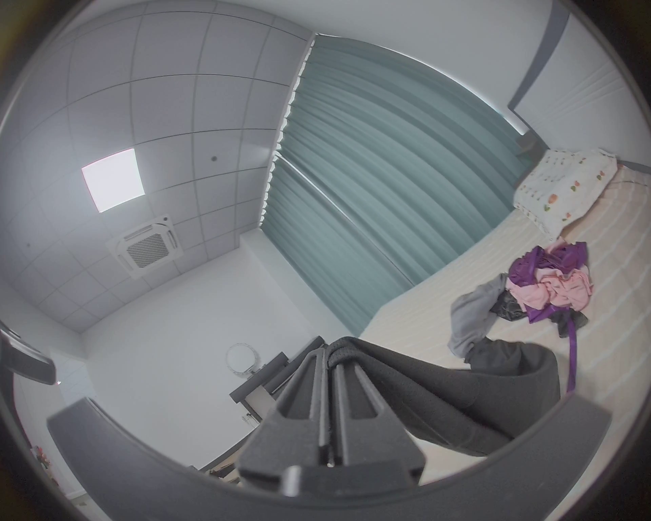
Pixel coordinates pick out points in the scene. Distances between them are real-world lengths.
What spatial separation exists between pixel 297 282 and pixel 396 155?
2.522 meters

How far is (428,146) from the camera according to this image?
1178mm

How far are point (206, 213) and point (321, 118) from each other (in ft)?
6.679

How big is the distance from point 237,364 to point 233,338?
0.436 metres

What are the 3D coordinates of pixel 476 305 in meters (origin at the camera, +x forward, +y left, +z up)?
(0.437, -0.476, -0.138)

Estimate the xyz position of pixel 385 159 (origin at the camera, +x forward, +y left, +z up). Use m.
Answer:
(1.466, -0.572, 0.950)

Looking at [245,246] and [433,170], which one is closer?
[433,170]

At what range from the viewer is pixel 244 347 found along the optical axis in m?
2.553

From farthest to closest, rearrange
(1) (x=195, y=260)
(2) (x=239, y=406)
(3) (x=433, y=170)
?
1. (1) (x=195, y=260)
2. (2) (x=239, y=406)
3. (3) (x=433, y=170)

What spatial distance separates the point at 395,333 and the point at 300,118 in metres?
2.456

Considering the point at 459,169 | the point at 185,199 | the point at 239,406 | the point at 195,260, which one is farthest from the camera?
the point at 195,260

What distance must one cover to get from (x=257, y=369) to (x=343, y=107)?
3.691 metres

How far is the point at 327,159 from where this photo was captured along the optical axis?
1.855 meters

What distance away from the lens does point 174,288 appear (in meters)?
2.542

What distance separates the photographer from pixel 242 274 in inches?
126.35

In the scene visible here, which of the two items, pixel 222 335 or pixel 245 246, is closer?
pixel 222 335

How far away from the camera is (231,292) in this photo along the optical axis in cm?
294.5

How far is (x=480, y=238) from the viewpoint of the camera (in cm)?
121.0

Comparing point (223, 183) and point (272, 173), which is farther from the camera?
point (272, 173)

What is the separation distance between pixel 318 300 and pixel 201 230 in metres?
2.301

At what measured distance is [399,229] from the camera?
1696 mm

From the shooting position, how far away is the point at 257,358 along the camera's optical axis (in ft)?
8.349

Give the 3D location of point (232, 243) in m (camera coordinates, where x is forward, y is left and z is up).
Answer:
(3.245, 1.851, 0.357)
